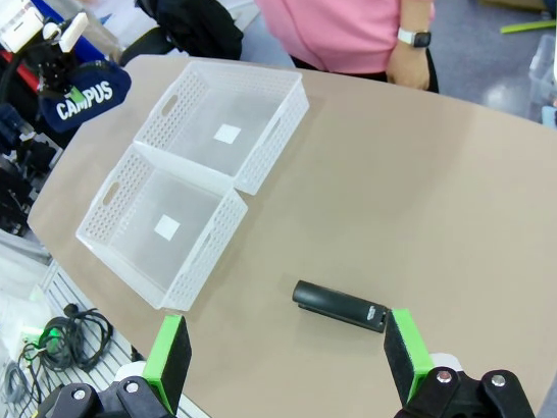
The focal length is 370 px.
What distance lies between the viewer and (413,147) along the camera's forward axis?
0.52m

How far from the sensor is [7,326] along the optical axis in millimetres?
743

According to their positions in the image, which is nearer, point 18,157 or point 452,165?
point 452,165

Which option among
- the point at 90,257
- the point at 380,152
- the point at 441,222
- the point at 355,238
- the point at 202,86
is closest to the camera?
the point at 441,222

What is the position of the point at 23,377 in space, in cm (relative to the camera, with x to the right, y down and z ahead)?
(-73.7, 48.2, 80.8)

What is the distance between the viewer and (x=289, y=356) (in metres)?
0.46

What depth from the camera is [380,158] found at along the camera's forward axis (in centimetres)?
53.5

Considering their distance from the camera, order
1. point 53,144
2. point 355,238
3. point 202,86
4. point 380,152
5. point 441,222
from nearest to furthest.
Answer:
point 441,222 < point 355,238 < point 380,152 < point 202,86 < point 53,144

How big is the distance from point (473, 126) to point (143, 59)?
0.91 meters

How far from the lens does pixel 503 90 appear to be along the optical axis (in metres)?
1.47

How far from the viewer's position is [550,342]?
33.5 cm

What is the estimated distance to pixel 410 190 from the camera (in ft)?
1.62

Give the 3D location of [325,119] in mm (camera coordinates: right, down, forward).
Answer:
(79, -150, 608)

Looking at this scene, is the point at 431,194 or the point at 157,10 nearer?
the point at 431,194

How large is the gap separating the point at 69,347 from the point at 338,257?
2.361 feet

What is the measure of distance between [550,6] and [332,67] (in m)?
1.67

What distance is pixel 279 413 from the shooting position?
0.43 m

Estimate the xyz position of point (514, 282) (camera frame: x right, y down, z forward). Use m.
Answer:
(0.290, 0.090, 0.385)

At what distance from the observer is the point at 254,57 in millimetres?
2260

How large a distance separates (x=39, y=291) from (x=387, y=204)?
102.2 cm

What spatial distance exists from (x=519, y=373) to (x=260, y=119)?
0.58 metres

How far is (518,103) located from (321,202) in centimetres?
143.9

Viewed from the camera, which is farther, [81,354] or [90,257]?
[81,354]
